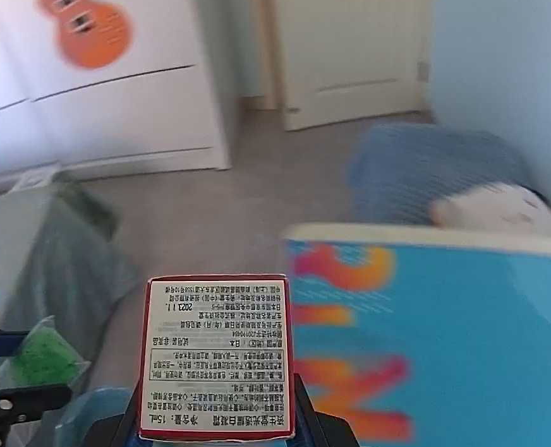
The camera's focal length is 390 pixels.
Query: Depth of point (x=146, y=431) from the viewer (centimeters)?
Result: Its depth is about 7.9 centimeters.
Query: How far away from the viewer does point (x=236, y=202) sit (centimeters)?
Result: Somewhere near 155.3 centimeters.
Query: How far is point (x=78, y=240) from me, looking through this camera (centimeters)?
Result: That's 100.1 centimeters.
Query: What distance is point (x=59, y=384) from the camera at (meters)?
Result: Approximately 0.182 meters.
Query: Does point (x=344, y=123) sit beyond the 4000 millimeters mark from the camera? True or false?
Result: False.
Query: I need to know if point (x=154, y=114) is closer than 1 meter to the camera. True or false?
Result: False.
